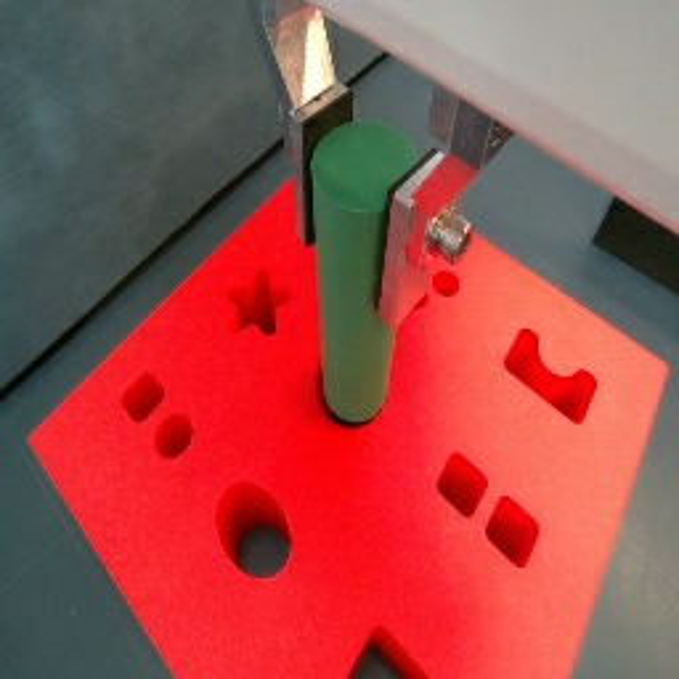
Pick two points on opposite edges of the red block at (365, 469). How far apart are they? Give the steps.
Real size ~ 25.0 cm
Endpoints: (87, 380), (607, 547)
Size in the image = sqrt((607 - 87)**2 + (547 - 380)**2) = 546 px
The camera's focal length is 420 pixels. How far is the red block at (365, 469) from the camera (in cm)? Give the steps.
Depth = focal length * real size / size in the image = 420 * 25.0 / 546 = 19.2 cm
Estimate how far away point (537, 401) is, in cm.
20.3
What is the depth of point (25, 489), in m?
0.239
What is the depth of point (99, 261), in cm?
29.0
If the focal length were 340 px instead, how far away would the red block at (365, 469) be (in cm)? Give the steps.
Depth = focal length * real size / size in the image = 340 * 25.0 / 546 = 15.6 cm
